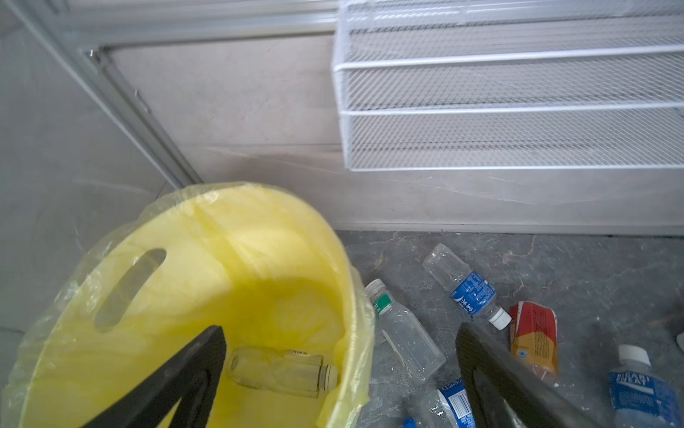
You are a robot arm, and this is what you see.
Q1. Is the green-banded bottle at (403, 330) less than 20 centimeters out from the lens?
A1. Nope.

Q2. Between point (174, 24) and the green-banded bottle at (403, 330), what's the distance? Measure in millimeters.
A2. 510 millimeters.

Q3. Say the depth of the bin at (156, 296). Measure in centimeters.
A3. 28.9 centimeters.

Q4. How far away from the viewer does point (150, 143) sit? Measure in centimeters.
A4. 41.2 centimeters.

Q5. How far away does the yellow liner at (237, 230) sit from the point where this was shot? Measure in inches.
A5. 12.7 inches.

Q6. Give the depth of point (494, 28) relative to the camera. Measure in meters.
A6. 0.257 meters.

